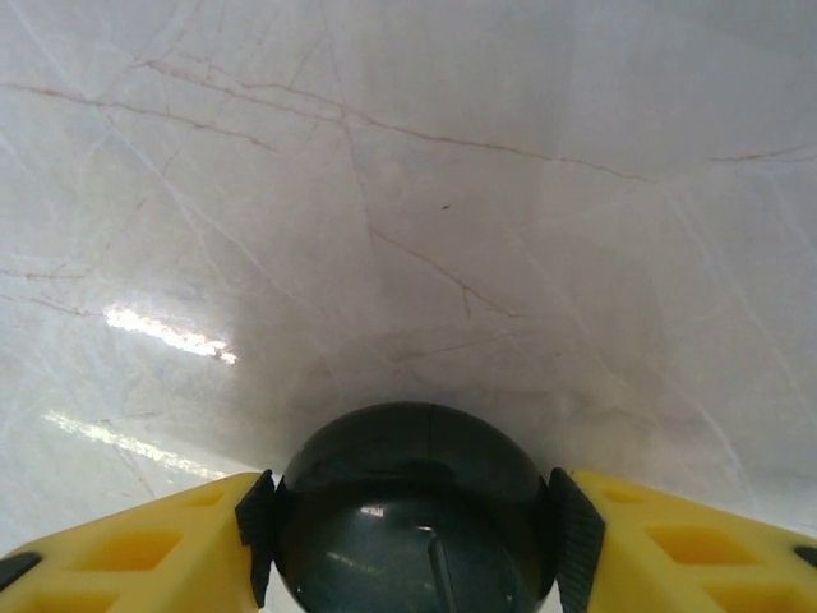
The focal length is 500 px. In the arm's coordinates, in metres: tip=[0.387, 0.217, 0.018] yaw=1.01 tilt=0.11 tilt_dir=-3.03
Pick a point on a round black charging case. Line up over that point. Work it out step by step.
Round black charging case: pixel (409, 466)
Going straight down, the gripper lands at: (410, 497)
Error right in the picture: about 0.001 m
Error up in the picture: about 0.016 m
Picture right, in the arm's axes = (cos(yaw), sin(yaw)) = (cos(1.01), sin(1.01)) = (0.532, 0.847)
Picture up, in the arm's axes = (-sin(yaw), cos(yaw)) = (-0.847, 0.532)
Move = error right * picture right + error up * picture up = 0.001 * (0.532, 0.847) + 0.016 * (-0.847, 0.532) = (-0.013, 0.009) m
Target = tip + move = (0.387, 0.217) + (-0.013, 0.009) = (0.374, 0.226) m
Length of the move = sqrt((-0.013)^2 + 0.009^2) = 0.016 m
Lined up before the move (within 0.02 m)? 0.016 < 0.02, so yes
